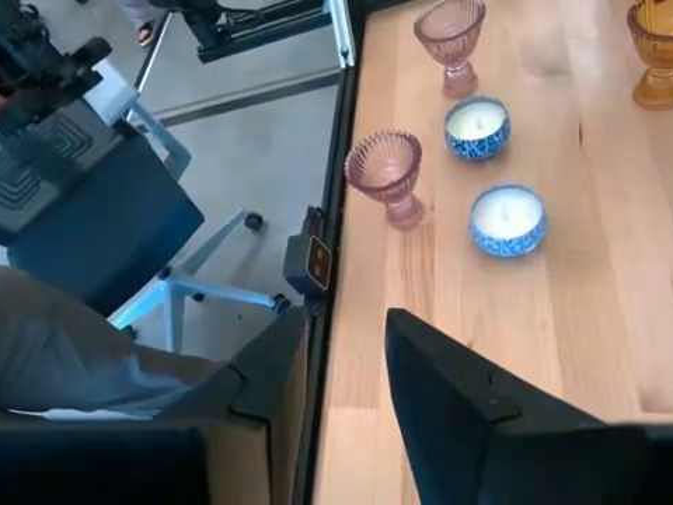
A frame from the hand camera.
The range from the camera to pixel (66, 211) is one thousand two hundred thirty-nine millimetres.
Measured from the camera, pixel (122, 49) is two thousand seven hundred eighty-four millimetres away.
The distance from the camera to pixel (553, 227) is four hundred eleven millimetres.
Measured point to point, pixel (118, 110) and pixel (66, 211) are four hundred sixty-five millimetres apart.
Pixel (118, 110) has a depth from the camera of nine hundred thirty-seven millimetres.
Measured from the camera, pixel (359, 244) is four hundred seventy-six millimetres away.
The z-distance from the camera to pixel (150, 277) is one thousand one hundred twenty-five millimetres.
